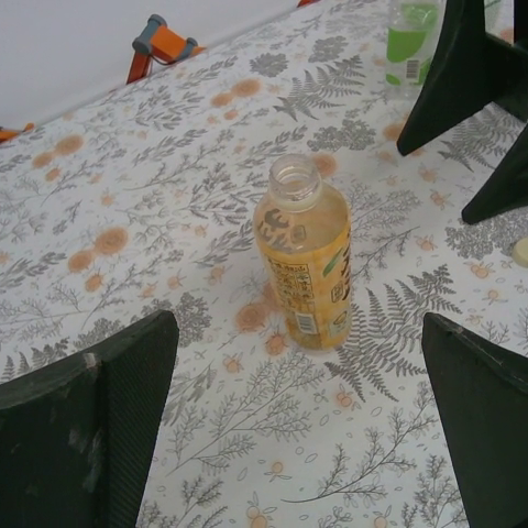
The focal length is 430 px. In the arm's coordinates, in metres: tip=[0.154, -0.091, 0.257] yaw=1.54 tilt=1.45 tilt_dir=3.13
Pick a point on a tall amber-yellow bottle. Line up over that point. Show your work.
Tall amber-yellow bottle: at (301, 215)
Where the gripper would land: (332, 452)
Offset right in the image: about -0.005 m
Offset up in the image: about 0.092 m
Image right, in the arm's axes = (cos(yaw), sin(yaw)) = (cos(1.54), sin(1.54)) = (0.031, 1.000)
Image up, in the arm's axes = (-sin(yaw), cos(yaw)) = (-1.000, 0.031)
Move = offset right * image right + offset up * image up = -0.005 * (0.031, 1.000) + 0.092 * (-1.000, 0.031) = (-0.092, -0.002) m
Goal = tip + move = (0.154, -0.091) + (-0.092, -0.002) = (0.062, -0.093) m
Distance to move = sqrt((-0.092)^2 + (-0.002)^2) = 0.092 m
Lined up already (within 0.02 m)? 0.092 >= 0.02, so no
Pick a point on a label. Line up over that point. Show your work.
Label: at (311, 281)
Where the gripper would land: (332, 452)
Offset right in the image: about -0.003 m
Offset up in the image: about 0.080 m
Image right, in the arm's axes = (cos(yaw), sin(yaw)) = (cos(1.54), sin(1.54)) = (0.031, 1.000)
Image up, in the arm's axes = (-sin(yaw), cos(yaw)) = (-1.000, 0.031)
Move = offset right * image right + offset up * image up = -0.003 * (0.031, 1.000) + 0.080 * (-1.000, 0.031) = (-0.080, -0.001) m
Goal = tip + move = (0.154, -0.091) + (-0.080, -0.001) = (0.074, -0.092) m
Distance to move = sqrt((-0.080)^2 + (-0.001)^2) = 0.080 m
Lined up already (within 0.02 m)? 0.080 >= 0.02, so no
